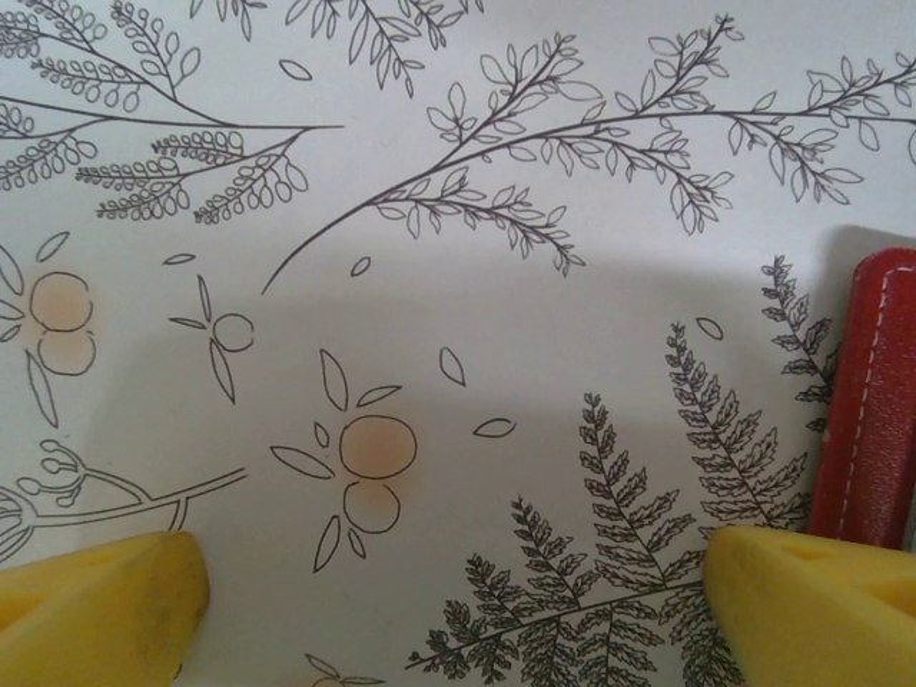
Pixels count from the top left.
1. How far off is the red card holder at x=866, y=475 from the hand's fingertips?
2.5 inches
